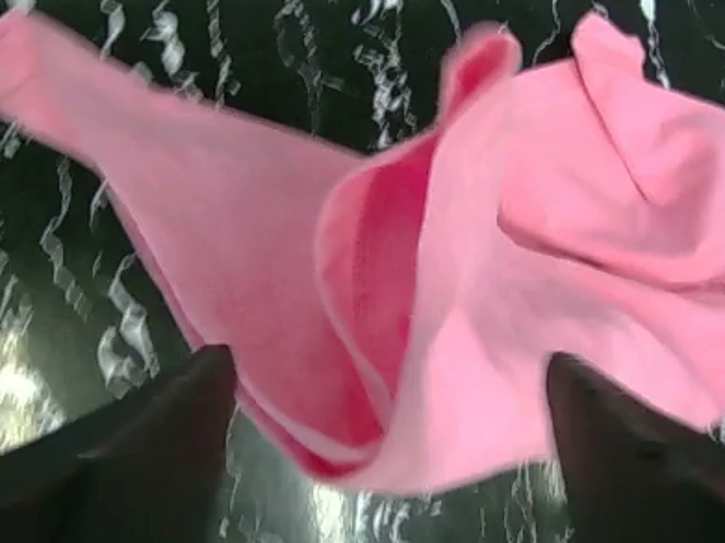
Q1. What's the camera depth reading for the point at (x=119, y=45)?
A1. Around 37.9 cm.

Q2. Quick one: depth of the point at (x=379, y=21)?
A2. I'd estimate 41.3 cm.

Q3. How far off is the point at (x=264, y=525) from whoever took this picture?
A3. Looks like 39.4 cm.

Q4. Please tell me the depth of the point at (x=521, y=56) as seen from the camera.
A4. Roughly 43.5 cm from the viewpoint.

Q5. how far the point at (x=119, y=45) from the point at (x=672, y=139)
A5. My estimate is 32.3 cm.

